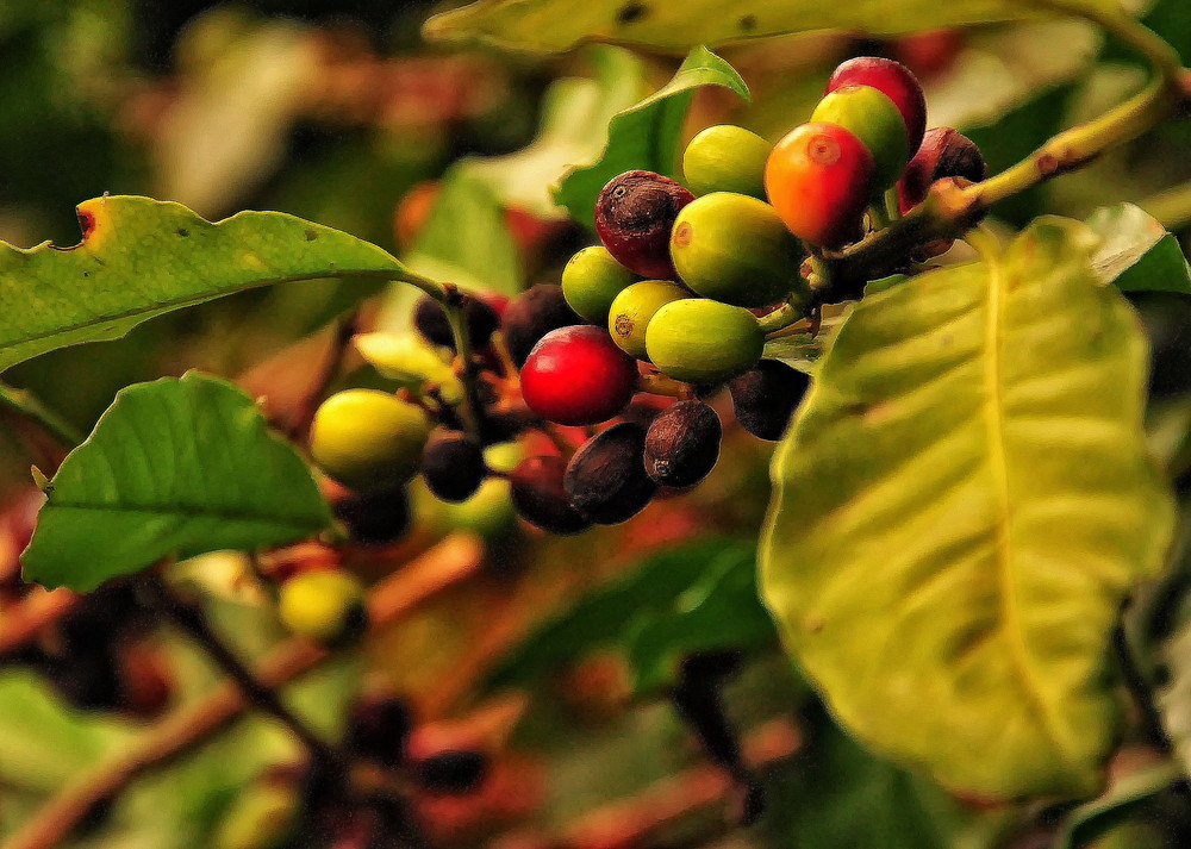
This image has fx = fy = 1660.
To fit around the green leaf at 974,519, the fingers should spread 4.1 centimeters.
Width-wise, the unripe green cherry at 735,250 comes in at 1.3 centimeters.
